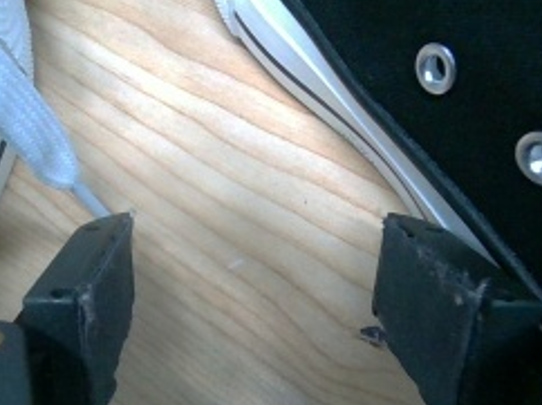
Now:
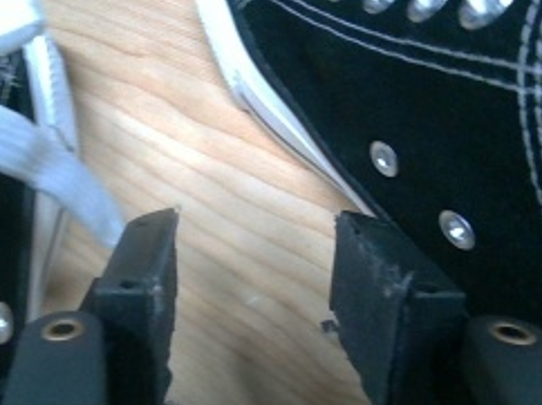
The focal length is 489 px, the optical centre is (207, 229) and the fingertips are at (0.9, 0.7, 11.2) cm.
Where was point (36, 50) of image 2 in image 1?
out of view
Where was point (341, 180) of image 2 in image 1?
[360, 114]
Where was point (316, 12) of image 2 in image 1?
out of view
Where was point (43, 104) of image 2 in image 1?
out of view
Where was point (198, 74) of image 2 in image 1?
[183, 3]
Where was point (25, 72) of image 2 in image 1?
out of view
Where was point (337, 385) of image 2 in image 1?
[336, 371]
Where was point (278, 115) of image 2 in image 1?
[283, 34]
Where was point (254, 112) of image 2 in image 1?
[250, 40]
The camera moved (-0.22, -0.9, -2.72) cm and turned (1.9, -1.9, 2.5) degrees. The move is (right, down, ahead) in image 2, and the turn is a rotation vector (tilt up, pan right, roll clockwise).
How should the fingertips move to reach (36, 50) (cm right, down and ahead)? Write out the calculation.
Match in image 1: out of view, so can't triangulate
Depth: about 15.4 cm
Right of the camera = (x - centre x) * depth / focal length = (36 - 207) * 15.4 / 489 = -5.4 cm
Down from the camera = (y - centre y) * depth / focal length = (50 - 229) * 15.4 / 489 = -5.6 cm
Offset = (right, down, depth) - fingertips = (-5.4, -5.6, 15.4) - (0.9, 0.7, 11.2) = (-6.3, -6.3, 4.2) cm
If I closed now, would that point be between the fingertips? no
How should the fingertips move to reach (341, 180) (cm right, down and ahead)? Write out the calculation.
Match in image 1: (360, 114)
Lens distortion: small
Without the rotation = (360, 114) rotated by (-1.9, 1.9, -2.5) degrees = (372, 123)
Shift in y = 123 - 180 = -57 px
Pixels from centre = 123 - 229 = -106 px
Depth = (focal length * move down - pixels from centre * move ahead) / shift = (489 * (-0.9) - (-106) * (-2.72)) / (-57) = (-440.1 - 288.32) / (-57) = -728.42 / (-57) = 12.8 cm
Right of the camera = (x - centre x) * depth / focal length = (341 - 207) * 12.8 / 489 = 3.5 cm
Down from the camera = (y - centre y) * depth / focal length = (180 - 229) * 12.8 / 489 = -1.3 cm
Offset = (right, down, depth) - fingertips = (3.5, -1.3, 12.8) - (0.9, 0.7, 11.2) = (2.6, -2.0, 1.6) cm
If I closed now, would that point be between the fingertips? no
